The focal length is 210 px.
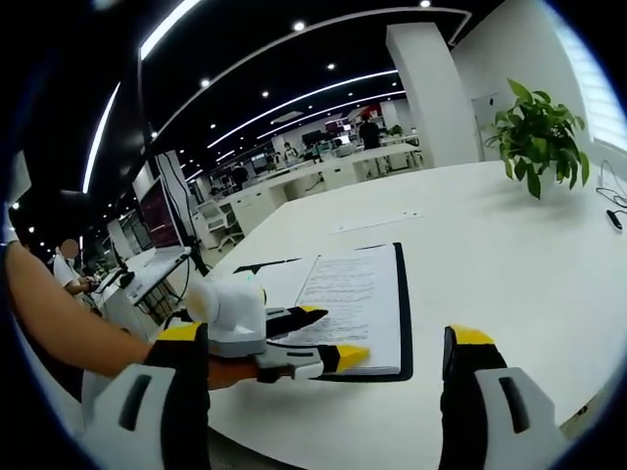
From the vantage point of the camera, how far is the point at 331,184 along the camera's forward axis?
2465 mm

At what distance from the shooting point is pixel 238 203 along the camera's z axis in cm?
285.3

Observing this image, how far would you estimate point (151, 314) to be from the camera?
1.216 m

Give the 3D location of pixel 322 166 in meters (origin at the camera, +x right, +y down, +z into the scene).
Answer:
(0.016, -0.938, 2.535)

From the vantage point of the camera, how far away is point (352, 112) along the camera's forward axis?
18.307 feet

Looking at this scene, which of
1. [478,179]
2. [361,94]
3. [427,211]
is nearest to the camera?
[427,211]

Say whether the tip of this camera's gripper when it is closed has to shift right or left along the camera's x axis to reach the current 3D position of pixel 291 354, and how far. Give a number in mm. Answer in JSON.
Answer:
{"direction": "left", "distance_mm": 35}

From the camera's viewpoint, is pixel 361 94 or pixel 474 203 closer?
pixel 474 203

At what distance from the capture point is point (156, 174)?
536mm

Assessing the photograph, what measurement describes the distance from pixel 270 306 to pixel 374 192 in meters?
0.687

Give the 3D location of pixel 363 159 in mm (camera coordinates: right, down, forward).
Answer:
(518, -992, 2358)

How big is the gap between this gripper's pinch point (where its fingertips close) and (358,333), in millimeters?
161

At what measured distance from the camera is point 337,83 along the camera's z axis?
13.124 feet

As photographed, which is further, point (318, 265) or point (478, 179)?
point (478, 179)

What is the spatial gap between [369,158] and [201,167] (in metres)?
5.089

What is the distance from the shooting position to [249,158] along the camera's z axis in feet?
18.522

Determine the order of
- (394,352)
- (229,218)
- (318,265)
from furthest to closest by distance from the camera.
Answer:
(229,218)
(318,265)
(394,352)

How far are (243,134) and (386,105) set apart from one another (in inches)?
179.83

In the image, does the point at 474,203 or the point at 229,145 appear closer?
the point at 474,203

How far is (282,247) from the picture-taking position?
65.4cm

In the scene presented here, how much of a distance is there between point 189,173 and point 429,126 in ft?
19.800

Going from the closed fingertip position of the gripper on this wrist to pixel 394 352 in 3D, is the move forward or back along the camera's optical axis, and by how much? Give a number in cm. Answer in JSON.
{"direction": "forward", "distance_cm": 9.0}

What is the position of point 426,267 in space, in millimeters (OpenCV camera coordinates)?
(195, 51, 347)

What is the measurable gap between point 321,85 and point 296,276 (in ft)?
17.476

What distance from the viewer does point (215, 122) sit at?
4.126m

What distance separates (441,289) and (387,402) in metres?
0.198

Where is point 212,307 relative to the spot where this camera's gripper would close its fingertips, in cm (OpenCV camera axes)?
(-9.5, -0.5, 2.3)
